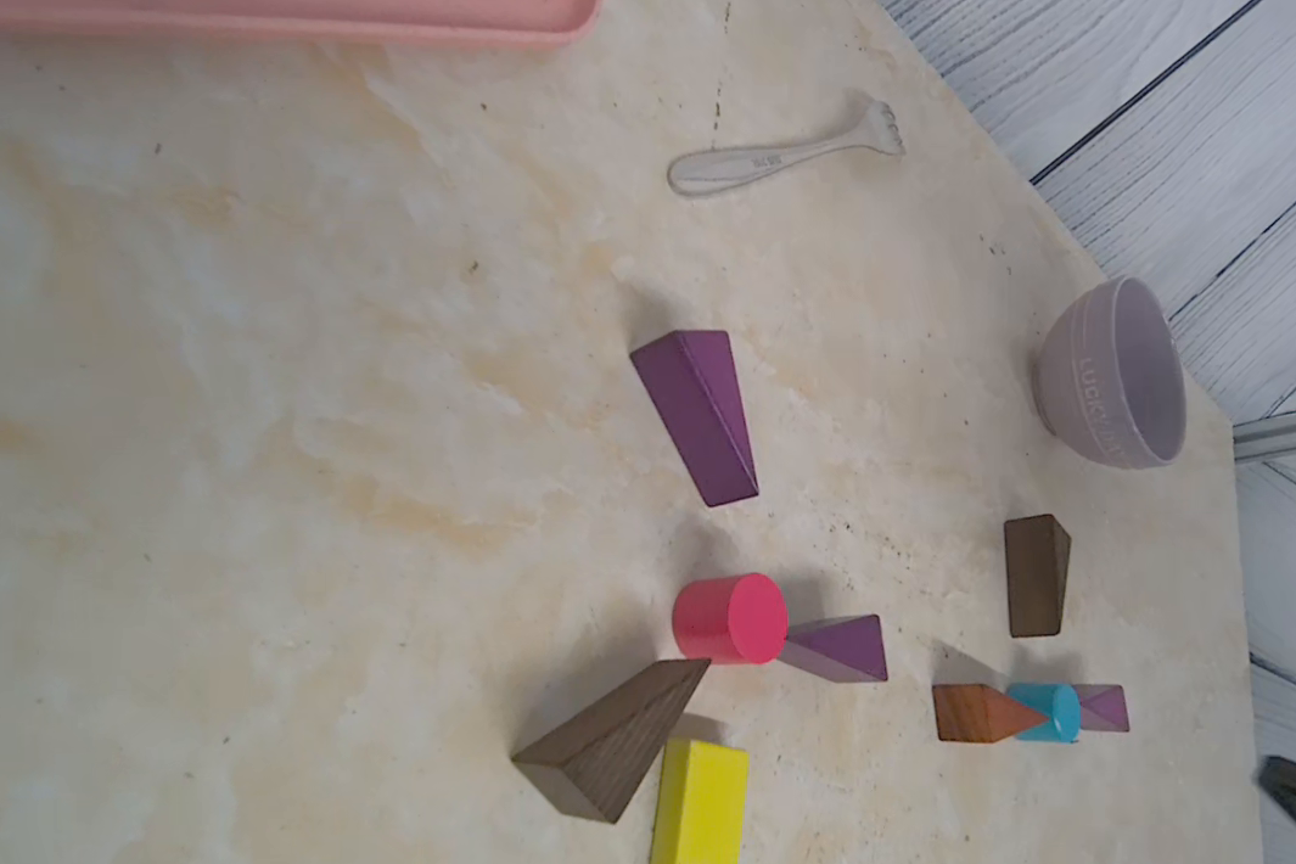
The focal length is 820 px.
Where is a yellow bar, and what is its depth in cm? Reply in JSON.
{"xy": [705, 773], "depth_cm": 28.1}
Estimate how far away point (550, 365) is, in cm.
28.1
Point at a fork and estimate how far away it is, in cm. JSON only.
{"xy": [721, 169], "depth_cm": 35.5}
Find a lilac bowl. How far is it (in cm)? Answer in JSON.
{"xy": [1110, 392], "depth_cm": 47.5}
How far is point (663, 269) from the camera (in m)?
0.33
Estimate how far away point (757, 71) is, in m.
0.39
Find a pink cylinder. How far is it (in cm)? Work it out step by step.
Pixel: (729, 621)
Endpoints: (672, 618), (787, 618)
Span in pixels = 787 - 672 = 115 px
Real span ≈ 4.1 cm
Depth = focal length · real span / span in pixels = 820 · 4.1 / 115 = 29.2 cm
